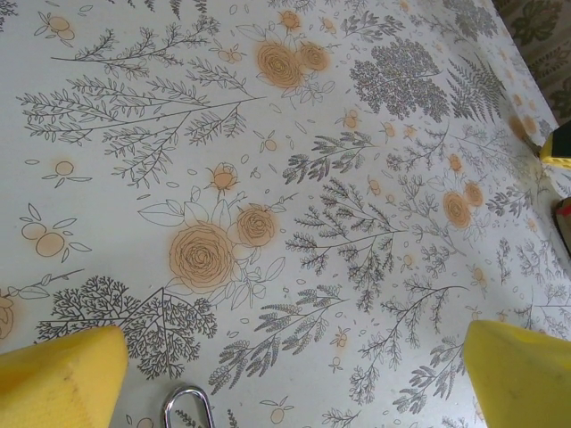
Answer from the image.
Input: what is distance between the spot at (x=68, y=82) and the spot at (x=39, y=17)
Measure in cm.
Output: A string stretched from the spot at (x=68, y=82) to the spot at (x=39, y=17) would measure 4.4 cm.
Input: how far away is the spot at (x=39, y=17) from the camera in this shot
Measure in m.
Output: The camera is separated from the spot at (x=39, y=17) by 0.204 m.
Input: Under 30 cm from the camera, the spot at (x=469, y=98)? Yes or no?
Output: No
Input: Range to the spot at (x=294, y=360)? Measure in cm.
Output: Looking through the camera, the spot at (x=294, y=360) is about 21.8 cm away.
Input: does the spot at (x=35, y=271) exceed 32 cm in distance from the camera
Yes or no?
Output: No
